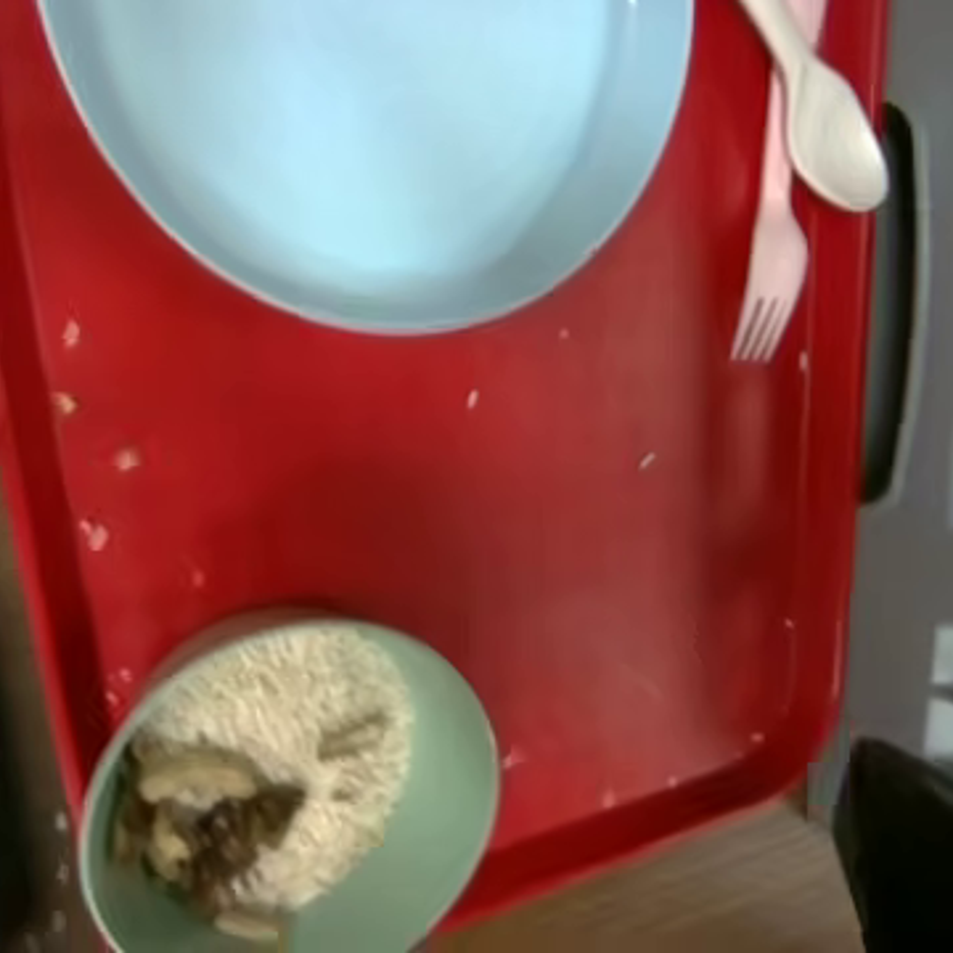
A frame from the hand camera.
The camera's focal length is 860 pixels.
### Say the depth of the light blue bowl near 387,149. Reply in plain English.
The distance between the lens and the light blue bowl near 387,149 is 254 millimetres.

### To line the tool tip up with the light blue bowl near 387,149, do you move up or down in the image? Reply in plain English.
For pointing at the light blue bowl near 387,149, the required shift in the wrist image is up.

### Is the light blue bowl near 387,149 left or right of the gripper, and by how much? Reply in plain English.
The left/right gap between the gripper fingers and the light blue bowl near 387,149 measures 12 millimetres to the left.

